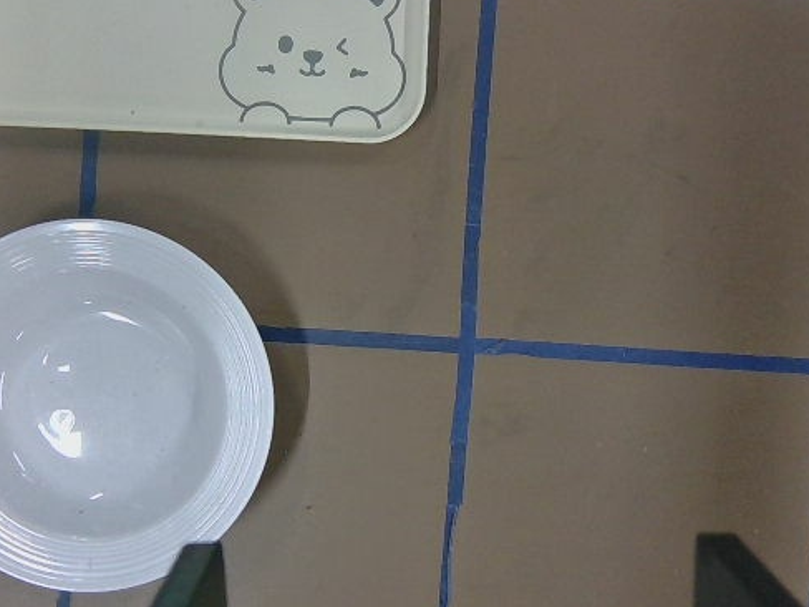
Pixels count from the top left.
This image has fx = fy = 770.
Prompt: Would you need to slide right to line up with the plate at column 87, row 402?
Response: no

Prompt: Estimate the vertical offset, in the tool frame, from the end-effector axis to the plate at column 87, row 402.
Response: 56 mm down

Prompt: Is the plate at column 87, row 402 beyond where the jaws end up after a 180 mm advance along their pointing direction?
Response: yes

